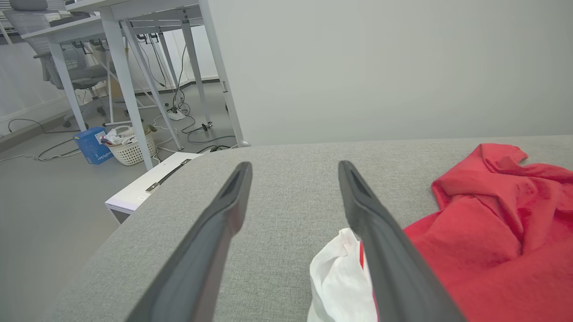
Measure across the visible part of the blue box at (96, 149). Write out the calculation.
Physical size: about 21.7 cm
Edge pixels: (87, 129), (102, 161)
Size in pixels = sqrt((102 - 87)^2 + (161 - 129)^2) = 35 px
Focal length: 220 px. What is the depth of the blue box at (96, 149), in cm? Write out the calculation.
Distance = focal length * physical size / size in pixels = 220 * 21.7 / 35 = 136.4 cm
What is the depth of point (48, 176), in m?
1.348
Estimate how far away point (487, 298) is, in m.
0.155
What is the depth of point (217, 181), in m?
0.376
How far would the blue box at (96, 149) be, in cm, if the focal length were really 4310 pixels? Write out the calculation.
Distance = focal length * physical size / size in pixels = 4310 * 21.7 / 35 = 2672.2 cm
